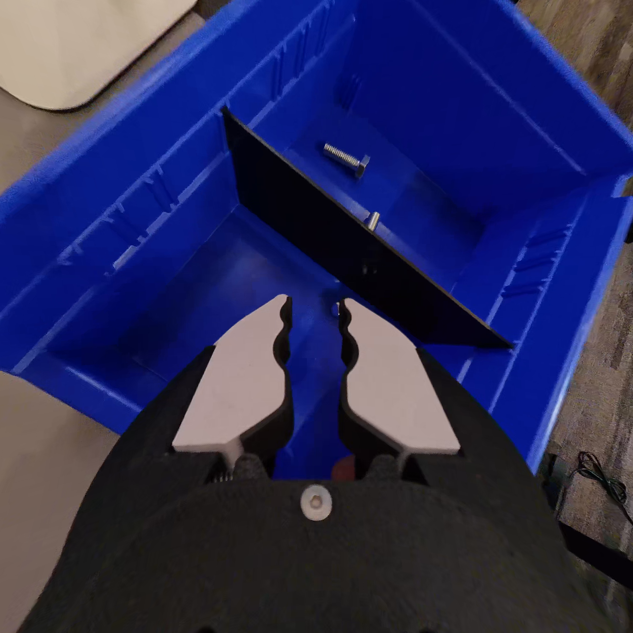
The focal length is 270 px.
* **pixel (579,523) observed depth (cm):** 118.3
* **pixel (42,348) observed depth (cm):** 11.9
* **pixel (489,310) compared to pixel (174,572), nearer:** pixel (174,572)
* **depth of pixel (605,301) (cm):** 138.3
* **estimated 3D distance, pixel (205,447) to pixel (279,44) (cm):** 18.2
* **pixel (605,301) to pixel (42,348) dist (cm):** 206.3
